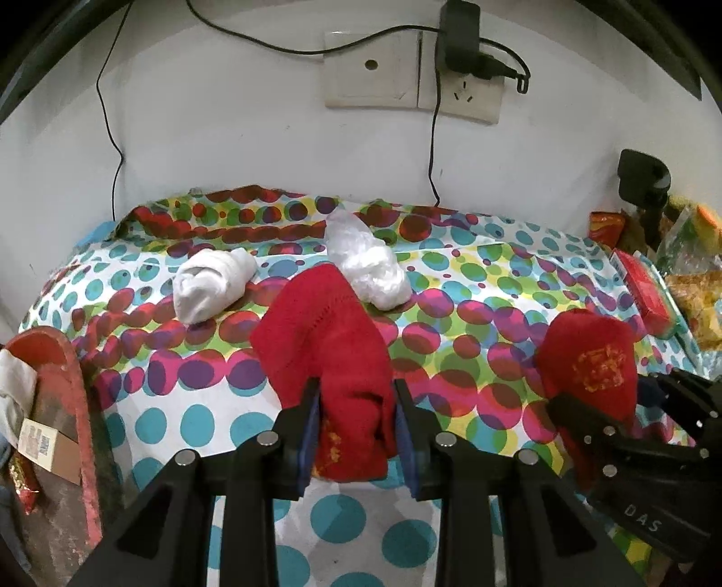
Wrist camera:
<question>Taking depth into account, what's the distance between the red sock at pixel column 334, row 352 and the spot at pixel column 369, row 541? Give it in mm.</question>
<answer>It comes to 87mm.</answer>
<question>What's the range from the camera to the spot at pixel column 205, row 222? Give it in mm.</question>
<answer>I'd say 273mm.</answer>
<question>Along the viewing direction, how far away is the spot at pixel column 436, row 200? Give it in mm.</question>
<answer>About 274mm.</answer>
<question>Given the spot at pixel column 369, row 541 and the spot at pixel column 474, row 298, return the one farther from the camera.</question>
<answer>Probably the spot at pixel column 474, row 298.</answer>
